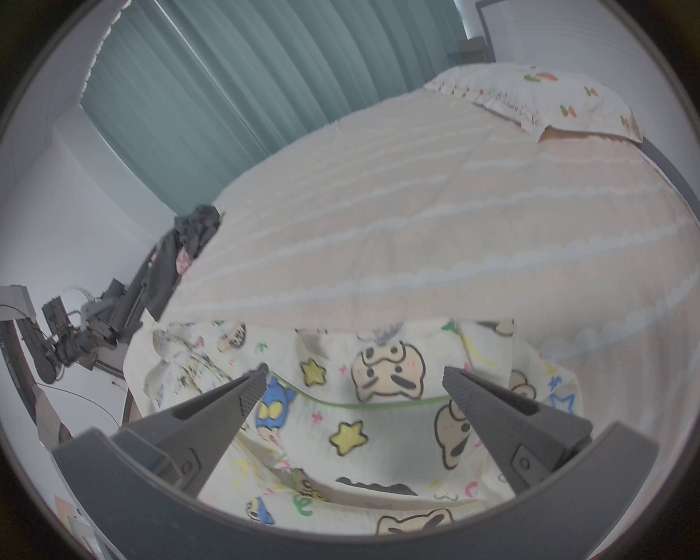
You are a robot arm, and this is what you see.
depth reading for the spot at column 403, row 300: 6.1 in.
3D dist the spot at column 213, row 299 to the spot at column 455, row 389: 15.4 in.
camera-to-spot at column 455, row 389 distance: 3.0 in.
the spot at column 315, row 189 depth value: 14.2 in.
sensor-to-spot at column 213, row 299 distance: 12.2 in.
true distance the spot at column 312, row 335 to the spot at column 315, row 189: 12.0 in.
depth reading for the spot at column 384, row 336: 5.0 in.
